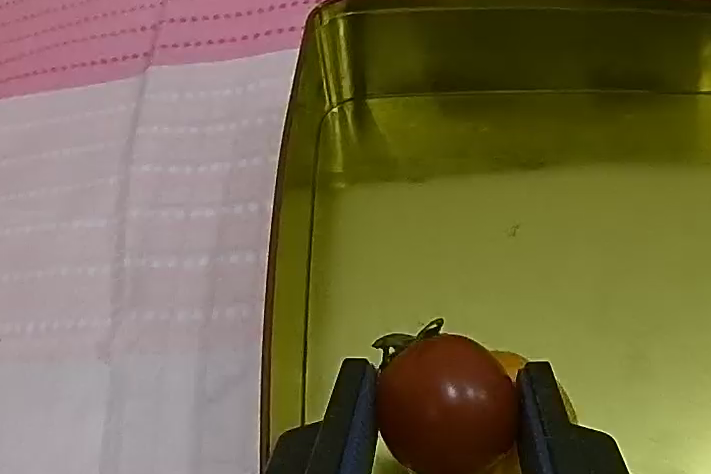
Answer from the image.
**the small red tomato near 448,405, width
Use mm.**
26 millimetres

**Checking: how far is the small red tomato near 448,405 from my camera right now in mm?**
107 millimetres

